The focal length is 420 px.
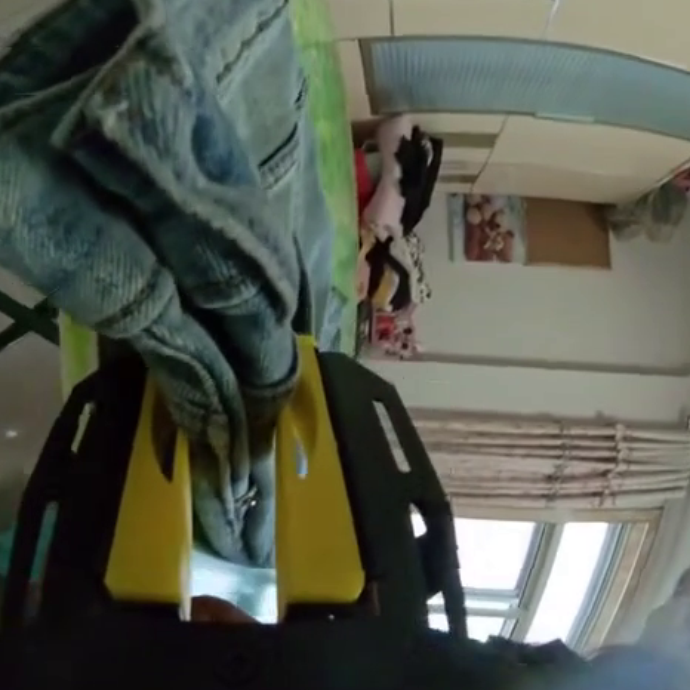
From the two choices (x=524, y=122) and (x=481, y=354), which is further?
(x=481, y=354)

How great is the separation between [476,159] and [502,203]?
837mm

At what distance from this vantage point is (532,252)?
2.610 metres

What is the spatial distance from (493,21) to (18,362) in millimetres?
1610

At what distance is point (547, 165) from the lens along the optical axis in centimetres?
186.6

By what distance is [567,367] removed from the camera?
2.579 m

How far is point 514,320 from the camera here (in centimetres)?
262.4

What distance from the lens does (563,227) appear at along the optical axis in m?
2.565

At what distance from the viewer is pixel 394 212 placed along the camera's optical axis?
59.36 inches

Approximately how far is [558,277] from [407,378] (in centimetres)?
120.6

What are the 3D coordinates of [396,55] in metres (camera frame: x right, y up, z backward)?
(0.206, 0.847, -1.086)

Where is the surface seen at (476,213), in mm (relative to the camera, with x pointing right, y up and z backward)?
(879, 824, -2628)

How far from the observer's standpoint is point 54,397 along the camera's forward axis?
1042 millimetres

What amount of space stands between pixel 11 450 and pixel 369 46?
1.554 metres

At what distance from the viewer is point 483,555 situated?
9.718ft

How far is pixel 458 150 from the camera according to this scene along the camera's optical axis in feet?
5.828

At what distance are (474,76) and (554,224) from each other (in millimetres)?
1680

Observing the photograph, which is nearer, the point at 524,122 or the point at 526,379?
the point at 524,122

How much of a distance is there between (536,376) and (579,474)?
0.653 metres

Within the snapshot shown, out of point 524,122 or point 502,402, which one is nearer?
point 524,122

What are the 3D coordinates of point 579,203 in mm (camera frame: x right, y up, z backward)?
(1603, 892, -2523)
